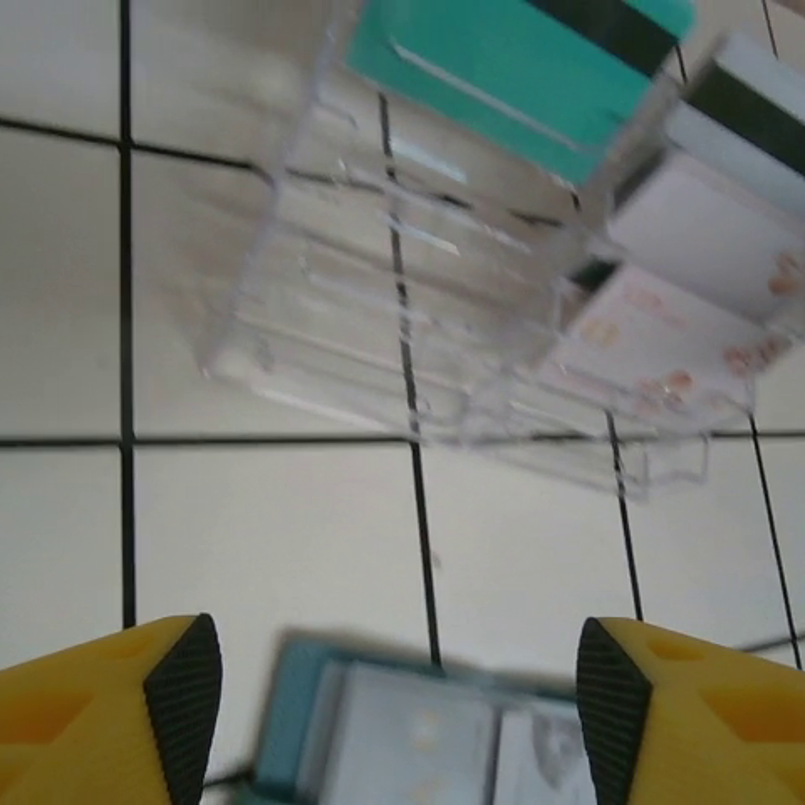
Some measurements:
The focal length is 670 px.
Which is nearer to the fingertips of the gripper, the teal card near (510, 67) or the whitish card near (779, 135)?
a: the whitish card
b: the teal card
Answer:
b: the teal card
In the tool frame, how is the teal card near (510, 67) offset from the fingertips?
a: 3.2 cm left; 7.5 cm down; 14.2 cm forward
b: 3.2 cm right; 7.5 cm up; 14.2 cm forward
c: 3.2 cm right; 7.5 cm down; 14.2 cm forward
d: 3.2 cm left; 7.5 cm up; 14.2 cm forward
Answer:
b: 3.2 cm right; 7.5 cm up; 14.2 cm forward
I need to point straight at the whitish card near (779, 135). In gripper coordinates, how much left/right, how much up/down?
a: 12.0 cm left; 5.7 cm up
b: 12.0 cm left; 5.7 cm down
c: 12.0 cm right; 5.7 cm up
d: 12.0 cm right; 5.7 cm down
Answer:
c: 12.0 cm right; 5.7 cm up
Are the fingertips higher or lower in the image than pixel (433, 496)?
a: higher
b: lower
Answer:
b: lower
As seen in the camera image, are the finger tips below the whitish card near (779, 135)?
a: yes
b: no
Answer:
a: yes
